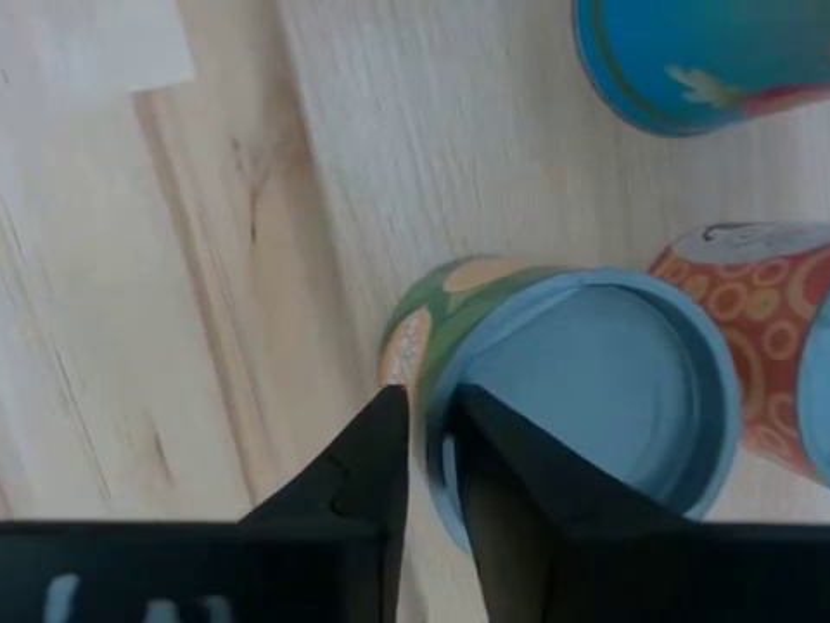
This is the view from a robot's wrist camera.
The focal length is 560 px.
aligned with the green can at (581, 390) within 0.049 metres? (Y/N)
Y

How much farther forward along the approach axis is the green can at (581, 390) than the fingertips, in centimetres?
0.6

